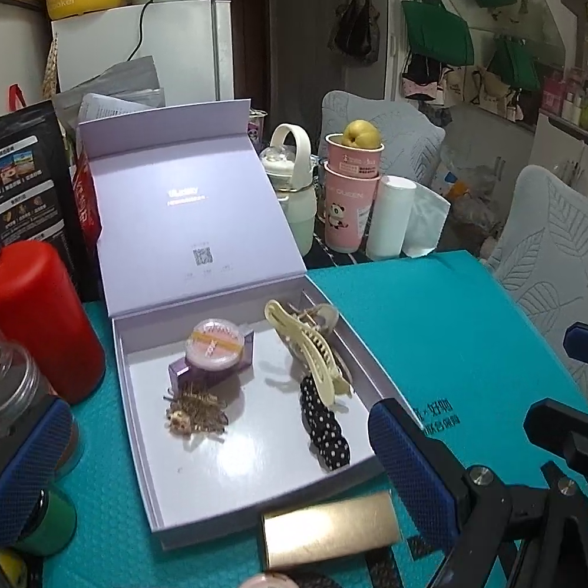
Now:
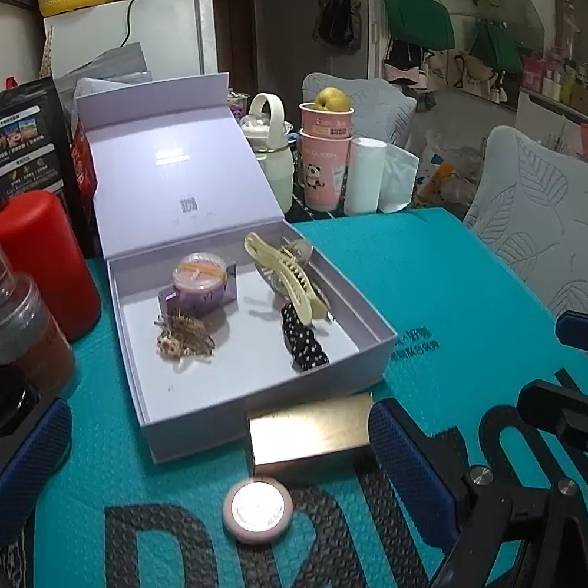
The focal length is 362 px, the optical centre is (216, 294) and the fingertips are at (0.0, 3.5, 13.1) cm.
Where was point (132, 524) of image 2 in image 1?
out of view
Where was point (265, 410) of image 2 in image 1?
[281, 510]
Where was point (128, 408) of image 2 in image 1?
[135, 487]
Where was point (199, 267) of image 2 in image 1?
[214, 339]
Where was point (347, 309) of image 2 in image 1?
[368, 382]
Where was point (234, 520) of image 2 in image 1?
out of view
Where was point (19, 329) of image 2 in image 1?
[17, 413]
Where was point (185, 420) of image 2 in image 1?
[198, 524]
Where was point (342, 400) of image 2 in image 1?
[360, 500]
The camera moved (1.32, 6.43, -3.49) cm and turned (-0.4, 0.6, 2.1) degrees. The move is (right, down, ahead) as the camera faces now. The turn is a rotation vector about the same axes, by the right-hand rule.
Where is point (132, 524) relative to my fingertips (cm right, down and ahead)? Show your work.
Match in image 1: out of view, so can't triangulate
Depth by eye ≈ 22.6 cm
Right of the camera ≈ -6.3 cm
Down from the camera ≈ 17.3 cm
Offset = (right, down, depth) - fingertips = (-6.3, 17.3, 22.6) - (0.0, 3.5, 13.1) = (-6.3, 13.8, 9.5) cm
Between the fingers? no
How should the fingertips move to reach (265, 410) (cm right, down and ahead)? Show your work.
Match in image 1: (281, 510)
Lens distortion: too large to triangulate
Depth by eye ≈ 26.1 cm
Right of the camera ≈ 3.7 cm
Down from the camera ≈ 8.8 cm
Offset = (right, down, depth) - fingertips = (3.7, 8.8, 26.1) - (0.0, 3.5, 13.1) = (3.7, 5.3, 13.0) cm
Between the fingers? no
